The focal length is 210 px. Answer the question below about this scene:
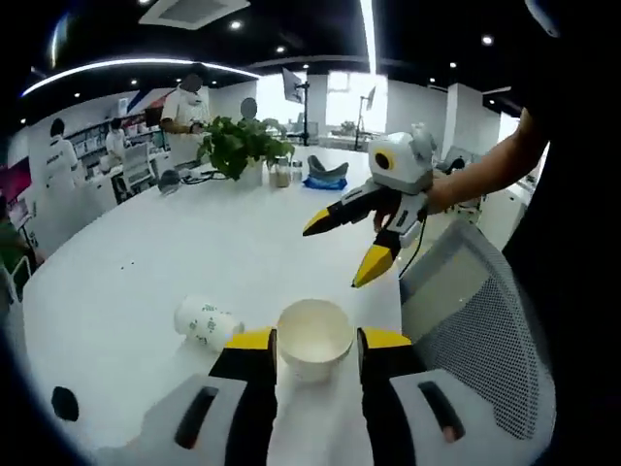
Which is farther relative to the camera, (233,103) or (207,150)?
(233,103)

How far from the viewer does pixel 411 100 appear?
4.183 meters

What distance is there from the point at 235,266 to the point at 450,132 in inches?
214.29

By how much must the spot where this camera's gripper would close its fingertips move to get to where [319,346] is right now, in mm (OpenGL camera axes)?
(7, -51, -40)

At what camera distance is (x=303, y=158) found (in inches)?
54.55

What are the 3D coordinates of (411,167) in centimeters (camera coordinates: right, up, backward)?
(11.0, 7.4, -20.8)

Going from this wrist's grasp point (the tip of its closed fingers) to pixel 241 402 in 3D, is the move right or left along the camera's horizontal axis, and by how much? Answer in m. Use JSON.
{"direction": "left", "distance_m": 0.020}

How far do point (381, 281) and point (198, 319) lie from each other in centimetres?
33.0

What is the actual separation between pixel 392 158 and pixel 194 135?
5.291ft

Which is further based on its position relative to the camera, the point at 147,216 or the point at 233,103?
the point at 233,103

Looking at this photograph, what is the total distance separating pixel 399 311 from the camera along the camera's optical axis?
0.320 meters

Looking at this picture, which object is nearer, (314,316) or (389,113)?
(314,316)

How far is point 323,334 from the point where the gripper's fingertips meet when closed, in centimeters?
6.9

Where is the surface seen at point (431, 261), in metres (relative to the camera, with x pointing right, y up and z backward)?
(0.218, -0.054, -0.340)

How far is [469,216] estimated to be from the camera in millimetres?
2722

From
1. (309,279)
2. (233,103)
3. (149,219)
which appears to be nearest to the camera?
(309,279)

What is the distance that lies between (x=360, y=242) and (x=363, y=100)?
301.8 cm

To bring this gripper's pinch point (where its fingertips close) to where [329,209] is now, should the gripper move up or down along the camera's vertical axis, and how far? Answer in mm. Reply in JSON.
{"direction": "up", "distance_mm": 84}

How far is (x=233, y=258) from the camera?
42.2 cm

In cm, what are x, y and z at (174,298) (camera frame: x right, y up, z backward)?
(-26.3, -12.3, -30.4)

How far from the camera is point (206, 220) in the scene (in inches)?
22.01

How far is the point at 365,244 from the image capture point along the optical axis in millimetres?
497

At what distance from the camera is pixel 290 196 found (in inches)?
29.17

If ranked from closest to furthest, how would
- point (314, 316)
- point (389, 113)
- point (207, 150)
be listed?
point (314, 316)
point (207, 150)
point (389, 113)

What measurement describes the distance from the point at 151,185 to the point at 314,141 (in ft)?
9.260

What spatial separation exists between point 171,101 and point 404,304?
1.820 m

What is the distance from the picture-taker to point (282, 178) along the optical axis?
82.3cm
